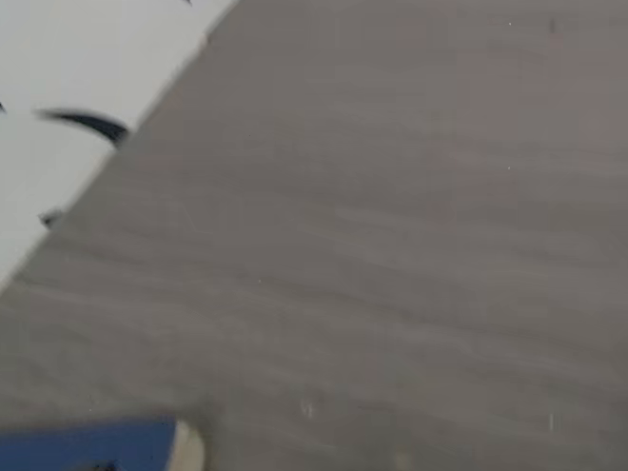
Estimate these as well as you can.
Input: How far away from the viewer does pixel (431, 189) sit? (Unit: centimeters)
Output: The z-distance from the camera to pixel (431, 189) is 23.8 centimeters.
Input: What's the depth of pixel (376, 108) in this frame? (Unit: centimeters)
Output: The camera is separated from pixel (376, 108) by 27.6 centimeters.
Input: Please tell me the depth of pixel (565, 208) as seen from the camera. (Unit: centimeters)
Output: Pixel (565, 208) has a depth from the camera of 21.2 centimeters.
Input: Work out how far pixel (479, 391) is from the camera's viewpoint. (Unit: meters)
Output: Pixel (479, 391) has a depth from the camera of 0.185 meters.
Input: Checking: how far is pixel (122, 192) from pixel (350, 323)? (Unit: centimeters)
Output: The estimated distance from pixel (350, 323) to pixel (122, 192) is 13.0 centimeters.
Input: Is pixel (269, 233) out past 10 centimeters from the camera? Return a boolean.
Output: true
